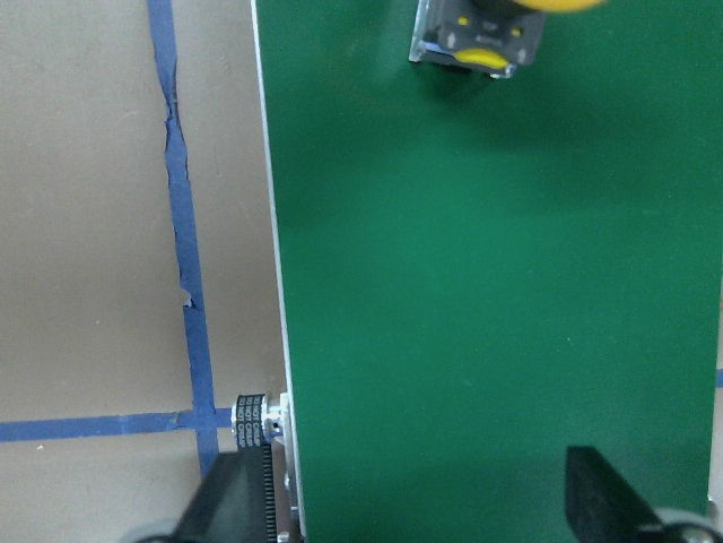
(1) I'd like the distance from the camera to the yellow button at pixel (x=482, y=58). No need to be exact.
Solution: Approx. 14 cm.
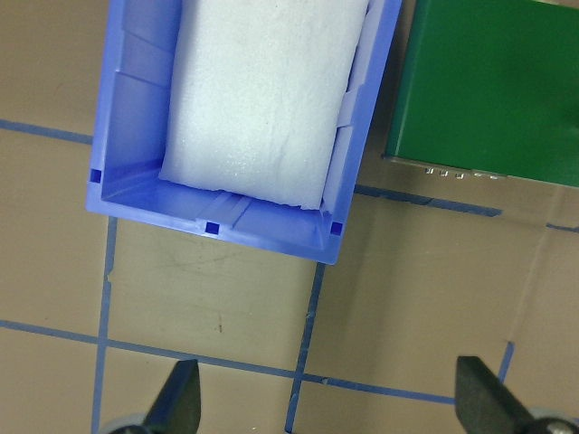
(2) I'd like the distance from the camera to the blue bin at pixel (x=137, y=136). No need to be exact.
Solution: Approx. 38 cm.
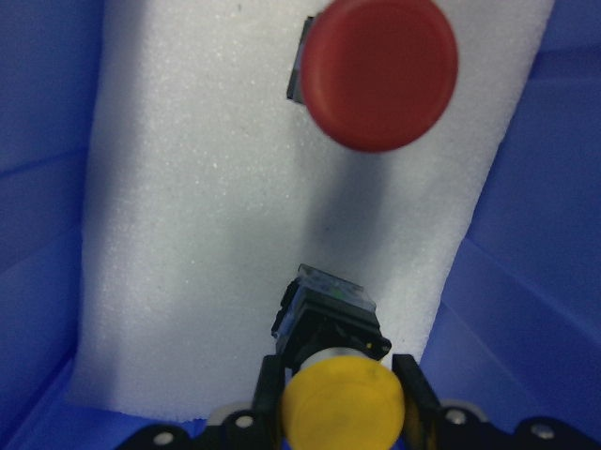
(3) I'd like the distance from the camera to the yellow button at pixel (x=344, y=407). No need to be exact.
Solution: Approx. 13 cm.
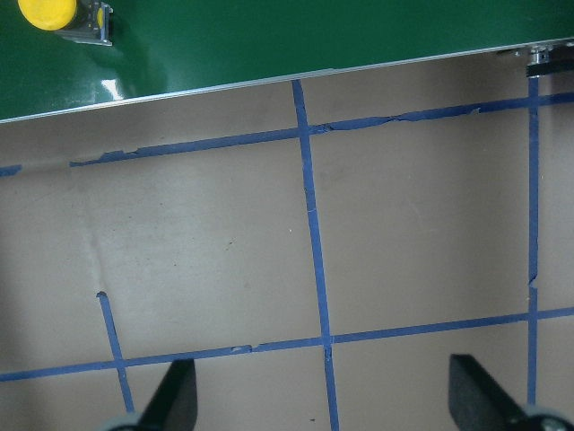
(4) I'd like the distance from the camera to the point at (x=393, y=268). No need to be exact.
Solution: Approx. 46 cm.
